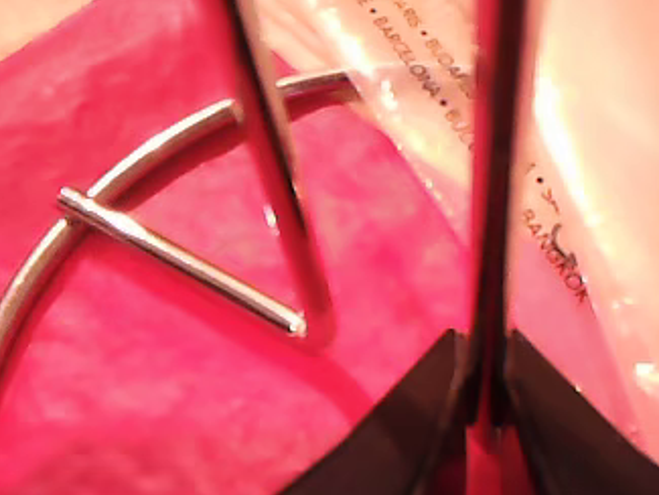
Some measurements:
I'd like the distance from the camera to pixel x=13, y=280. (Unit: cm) 16.4 cm, roughly.
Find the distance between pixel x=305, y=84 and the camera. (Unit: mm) Looks like 180 mm.
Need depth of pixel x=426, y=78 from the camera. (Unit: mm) It's roughly 179 mm from the lens.
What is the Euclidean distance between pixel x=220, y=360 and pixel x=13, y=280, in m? I get 0.038 m.
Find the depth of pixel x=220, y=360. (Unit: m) It's roughly 0.154 m from the lens.
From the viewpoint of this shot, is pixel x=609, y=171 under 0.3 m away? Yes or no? Yes.
